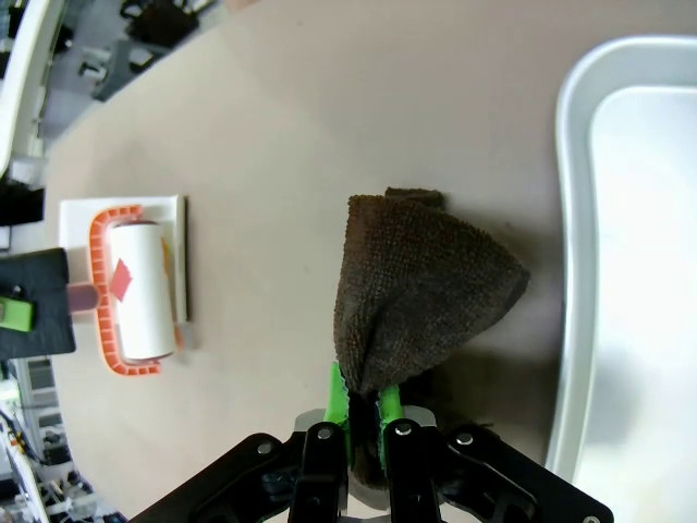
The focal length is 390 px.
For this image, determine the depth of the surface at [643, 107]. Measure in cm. 14.3cm or so.
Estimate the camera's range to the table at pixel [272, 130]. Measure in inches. Around 10.5in.
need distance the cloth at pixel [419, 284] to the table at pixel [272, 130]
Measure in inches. Roughly 7.4in in a straight line.
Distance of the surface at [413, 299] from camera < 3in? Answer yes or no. No.
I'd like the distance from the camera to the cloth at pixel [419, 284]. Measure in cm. Roughly 13.1cm.
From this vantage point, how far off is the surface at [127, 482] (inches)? 16.7in, roughly.
